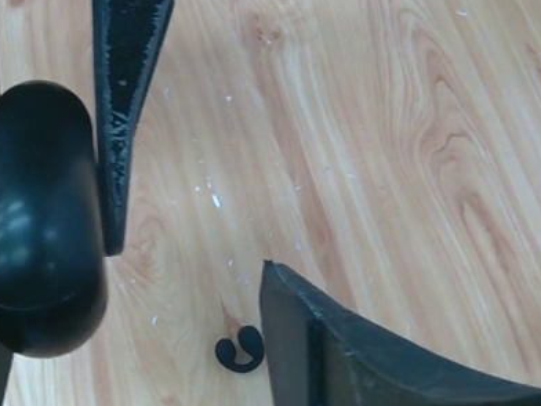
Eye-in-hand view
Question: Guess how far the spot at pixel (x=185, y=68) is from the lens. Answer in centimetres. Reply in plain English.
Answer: Relative to the camera, the spot at pixel (x=185, y=68) sits at a depth of 38.1 centimetres.

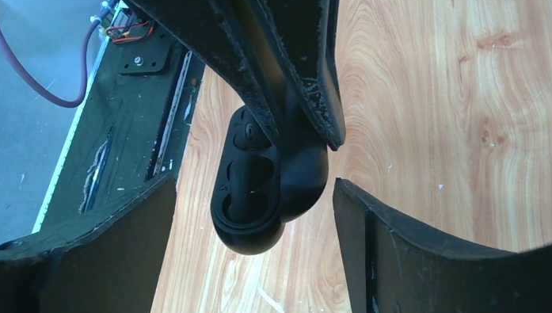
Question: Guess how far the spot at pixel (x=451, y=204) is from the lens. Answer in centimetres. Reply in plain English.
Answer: Relative to the camera, the spot at pixel (x=451, y=204) sits at a depth of 26.1 centimetres.

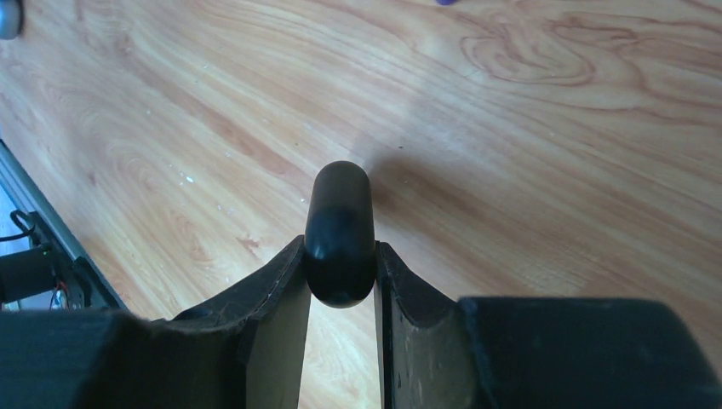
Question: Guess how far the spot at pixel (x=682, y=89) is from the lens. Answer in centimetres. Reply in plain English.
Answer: Relative to the camera, the spot at pixel (x=682, y=89) sits at a depth of 10.3 centimetres.

